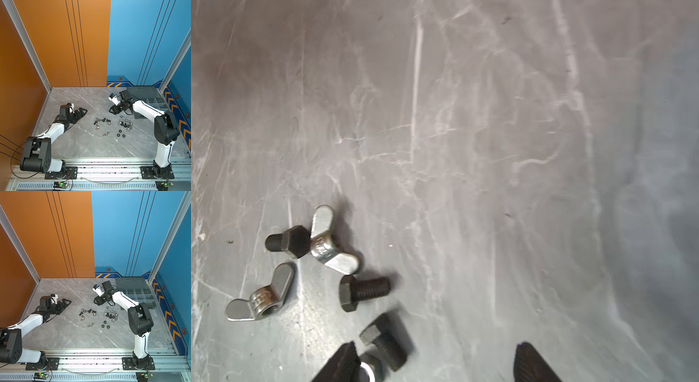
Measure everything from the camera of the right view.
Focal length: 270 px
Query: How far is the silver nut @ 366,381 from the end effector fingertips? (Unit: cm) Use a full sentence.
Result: The distance separating the silver nut @ 366,381 from the fingertips is 11.7 cm.
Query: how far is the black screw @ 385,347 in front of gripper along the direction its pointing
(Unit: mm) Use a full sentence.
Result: The along-axis distance from the fingertips to the black screw @ 385,347 works out to 58 mm.
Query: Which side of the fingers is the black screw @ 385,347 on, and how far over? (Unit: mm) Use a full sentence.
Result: The horizontal offset in the image from the tool tip to the black screw @ 385,347 is 32 mm to the left.
